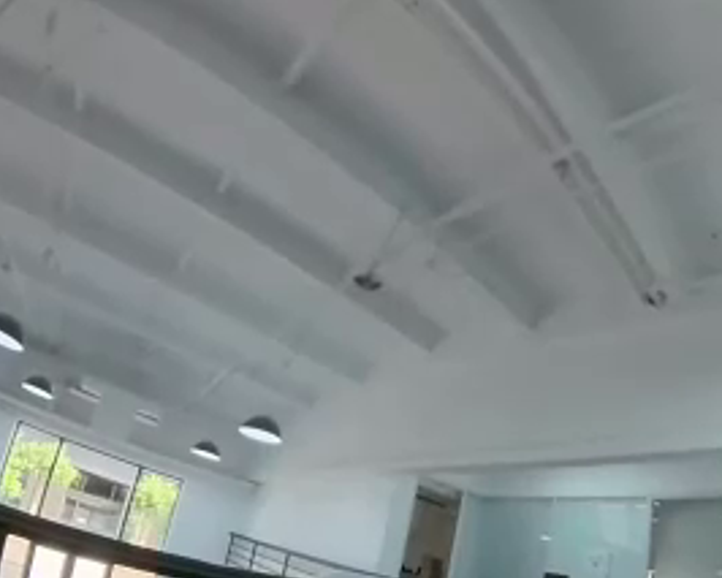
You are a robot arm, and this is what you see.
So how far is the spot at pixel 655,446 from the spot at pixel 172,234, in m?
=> 5.17 meters
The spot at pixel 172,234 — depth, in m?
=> 4.82 meters
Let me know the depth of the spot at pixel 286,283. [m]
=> 4.95 meters
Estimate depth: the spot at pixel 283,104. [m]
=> 2.96 meters
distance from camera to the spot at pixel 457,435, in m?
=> 3.88 meters
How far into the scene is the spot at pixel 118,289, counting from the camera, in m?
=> 5.87 meters
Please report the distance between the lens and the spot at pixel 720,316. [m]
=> 2.43 meters
